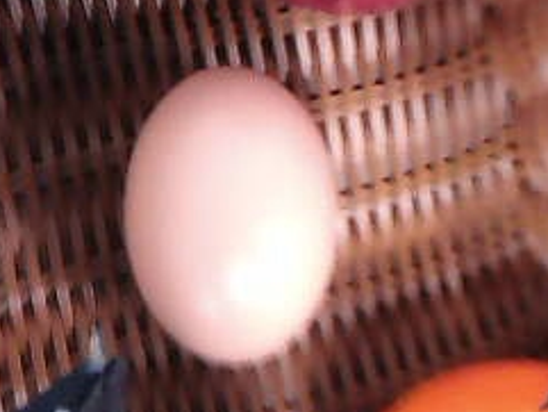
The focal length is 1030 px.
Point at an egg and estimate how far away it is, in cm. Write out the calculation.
Position in the image: (233, 206)
Edges: (230, 69), (230, 363)
Apparent size = 363 - 69 = 294 px
True size ≈ 5.7 cm
Distance = focal length × true size / apparent size = 1030 × 5.7 / 294 = 20.0 cm
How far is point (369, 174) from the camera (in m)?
0.239
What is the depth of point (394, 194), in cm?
23.9
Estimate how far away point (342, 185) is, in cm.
23.8
